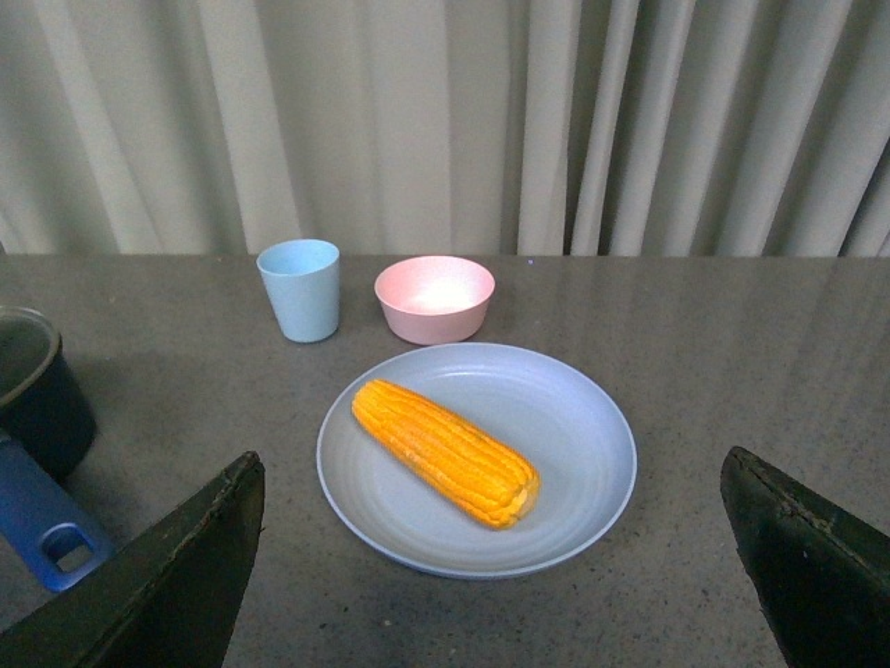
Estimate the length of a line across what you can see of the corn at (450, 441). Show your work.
Physical size: about 4.8 cm
Endpoints: (425, 478), (465, 419)
Size in the image = sqrt((465 - 425)^2 + (478 - 419)^2) = 71 px
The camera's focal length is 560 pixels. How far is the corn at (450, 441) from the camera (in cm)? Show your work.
Depth = focal length * physical size / size in the image = 560 * 4.8 / 71 = 37.9 cm
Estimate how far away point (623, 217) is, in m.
0.687
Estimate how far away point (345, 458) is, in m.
0.402
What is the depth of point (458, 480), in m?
0.357
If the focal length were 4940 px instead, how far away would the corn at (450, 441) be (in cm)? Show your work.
Depth = focal length * physical size / size in the image = 4940 * 4.8 / 71 = 334.0 cm
